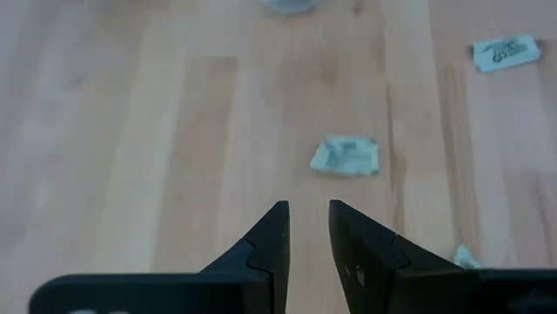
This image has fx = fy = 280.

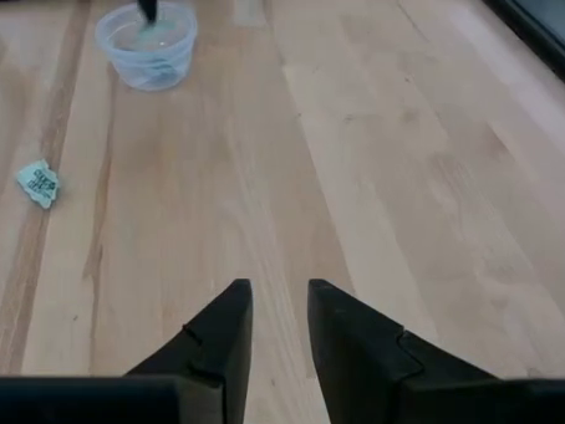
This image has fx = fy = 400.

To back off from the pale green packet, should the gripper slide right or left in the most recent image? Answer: Right
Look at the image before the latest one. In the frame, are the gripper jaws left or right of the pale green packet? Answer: Left
